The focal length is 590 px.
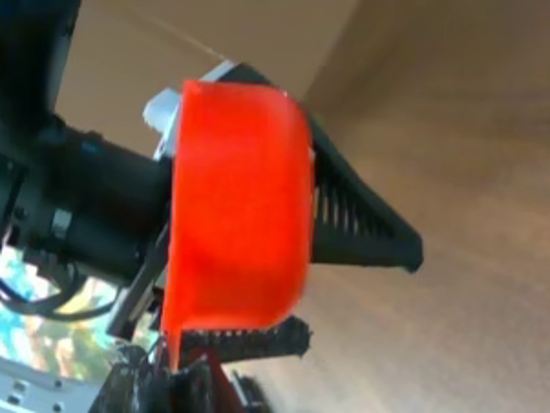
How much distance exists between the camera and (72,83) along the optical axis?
0.895 metres

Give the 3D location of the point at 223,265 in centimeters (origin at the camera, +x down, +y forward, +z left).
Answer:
(1.0, 9.7, 0.9)

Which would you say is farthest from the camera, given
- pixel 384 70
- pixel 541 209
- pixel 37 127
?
pixel 384 70

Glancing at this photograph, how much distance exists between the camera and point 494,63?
54.8 cm

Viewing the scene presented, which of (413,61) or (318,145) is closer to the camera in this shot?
(318,145)

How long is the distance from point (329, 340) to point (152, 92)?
1.778 feet

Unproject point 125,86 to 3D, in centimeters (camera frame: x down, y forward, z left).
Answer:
(-19.3, 92.3, 24.1)

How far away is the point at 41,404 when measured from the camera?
0.385 meters

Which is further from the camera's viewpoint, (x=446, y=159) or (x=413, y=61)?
(x=413, y=61)

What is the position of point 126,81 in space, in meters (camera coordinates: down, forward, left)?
(-0.201, 0.922, 0.238)

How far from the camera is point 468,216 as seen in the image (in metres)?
0.479

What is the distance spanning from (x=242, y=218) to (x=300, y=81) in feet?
3.012

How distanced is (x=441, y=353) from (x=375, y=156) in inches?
10.55

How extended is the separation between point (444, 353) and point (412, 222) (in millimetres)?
138

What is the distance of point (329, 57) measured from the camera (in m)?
0.955

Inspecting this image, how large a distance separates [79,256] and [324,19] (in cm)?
83.9

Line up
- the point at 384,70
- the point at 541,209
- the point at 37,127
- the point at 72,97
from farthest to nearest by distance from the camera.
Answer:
the point at 72,97
the point at 384,70
the point at 541,209
the point at 37,127

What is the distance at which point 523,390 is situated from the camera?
0.365 meters

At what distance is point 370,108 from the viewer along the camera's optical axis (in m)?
0.729

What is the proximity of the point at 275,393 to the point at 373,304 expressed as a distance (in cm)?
14.7

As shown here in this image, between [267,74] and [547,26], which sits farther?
[267,74]

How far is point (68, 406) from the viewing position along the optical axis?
15.40 inches

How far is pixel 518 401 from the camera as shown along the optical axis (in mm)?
365
